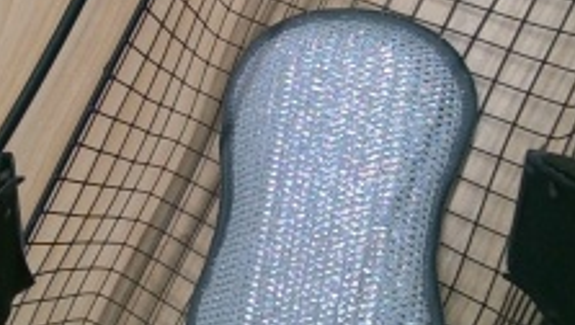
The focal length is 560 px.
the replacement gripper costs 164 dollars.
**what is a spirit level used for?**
it's used to check whether a surface is level or plumb.

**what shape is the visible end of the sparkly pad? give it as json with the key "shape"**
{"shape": "rounded"}

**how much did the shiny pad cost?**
i can't tell its price from the photo.

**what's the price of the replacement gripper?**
164 dollars

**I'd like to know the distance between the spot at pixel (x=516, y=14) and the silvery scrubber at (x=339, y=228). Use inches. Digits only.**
4.3

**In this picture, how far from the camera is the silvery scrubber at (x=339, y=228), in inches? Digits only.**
8.4

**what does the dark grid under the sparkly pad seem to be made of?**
thin wire or netting

